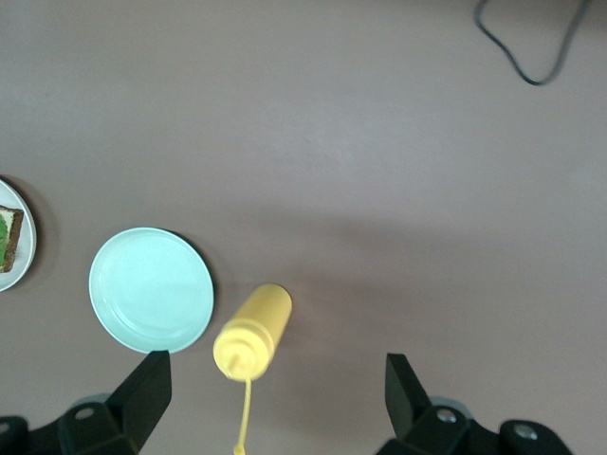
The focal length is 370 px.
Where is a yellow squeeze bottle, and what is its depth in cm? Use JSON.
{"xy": [252, 330], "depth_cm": 39.4}
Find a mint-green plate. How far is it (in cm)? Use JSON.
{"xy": [152, 289], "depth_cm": 56.8}
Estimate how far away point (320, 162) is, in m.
0.520
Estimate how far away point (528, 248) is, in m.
0.503
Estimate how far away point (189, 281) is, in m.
0.558
